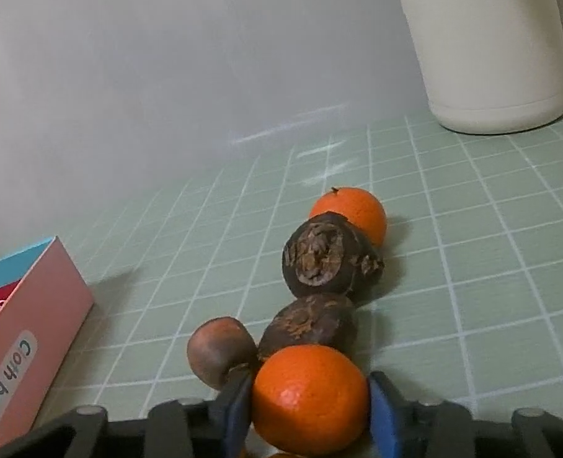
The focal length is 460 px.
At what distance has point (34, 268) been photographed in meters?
0.256

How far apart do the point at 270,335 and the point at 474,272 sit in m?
0.099

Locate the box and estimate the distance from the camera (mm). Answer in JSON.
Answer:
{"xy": [12, 348], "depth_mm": 216}

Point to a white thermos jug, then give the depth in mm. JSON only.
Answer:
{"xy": [483, 0], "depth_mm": 267}

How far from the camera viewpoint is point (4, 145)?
56.5cm

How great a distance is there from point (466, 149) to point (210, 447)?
29.4cm

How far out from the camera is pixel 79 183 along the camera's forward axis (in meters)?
0.570

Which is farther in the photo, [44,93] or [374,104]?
[44,93]

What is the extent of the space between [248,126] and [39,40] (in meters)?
0.292

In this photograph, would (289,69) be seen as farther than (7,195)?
No

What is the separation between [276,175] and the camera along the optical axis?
0.403 meters

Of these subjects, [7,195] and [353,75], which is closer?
[353,75]

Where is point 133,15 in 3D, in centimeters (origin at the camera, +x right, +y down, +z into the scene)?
(-16.3, -23.6, 44.9)

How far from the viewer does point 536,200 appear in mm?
230

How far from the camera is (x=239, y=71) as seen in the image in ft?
1.513

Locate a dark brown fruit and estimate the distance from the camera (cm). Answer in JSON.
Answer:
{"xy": [309, 329], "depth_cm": 16.6}

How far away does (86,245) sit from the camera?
0.437 m

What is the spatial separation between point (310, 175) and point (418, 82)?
0.527ft

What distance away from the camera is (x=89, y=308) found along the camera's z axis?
0.305m

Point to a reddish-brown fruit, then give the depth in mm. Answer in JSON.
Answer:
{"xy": [217, 351], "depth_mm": 177}

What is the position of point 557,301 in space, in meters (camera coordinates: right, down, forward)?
(0.112, 0.028, 0.162)

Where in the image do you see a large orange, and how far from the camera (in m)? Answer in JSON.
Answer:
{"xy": [310, 401], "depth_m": 0.115}
